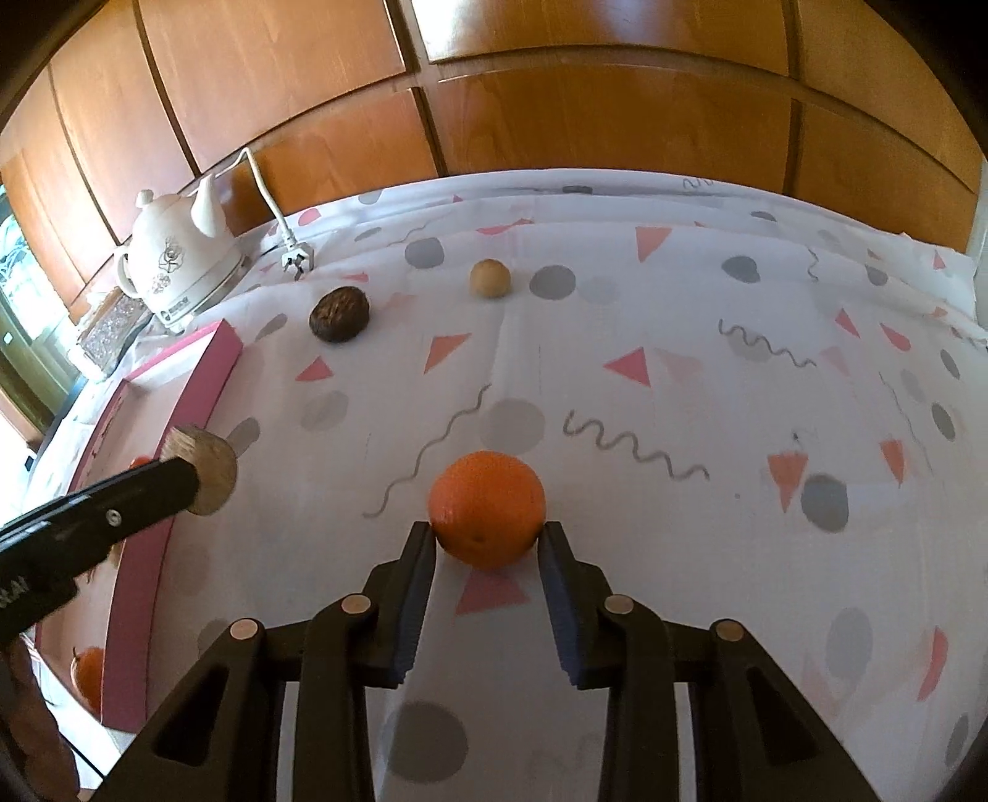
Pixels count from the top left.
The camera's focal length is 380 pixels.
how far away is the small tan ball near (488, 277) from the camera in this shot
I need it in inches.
That's 8.8 inches.

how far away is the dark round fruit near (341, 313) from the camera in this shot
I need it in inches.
That's 8.7 inches.

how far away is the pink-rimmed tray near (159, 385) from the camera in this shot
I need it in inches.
That's 10.6 inches.

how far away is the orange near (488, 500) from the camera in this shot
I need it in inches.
That's 4.4 inches.

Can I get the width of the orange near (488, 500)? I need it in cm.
It measures about 3.6 centimetres.

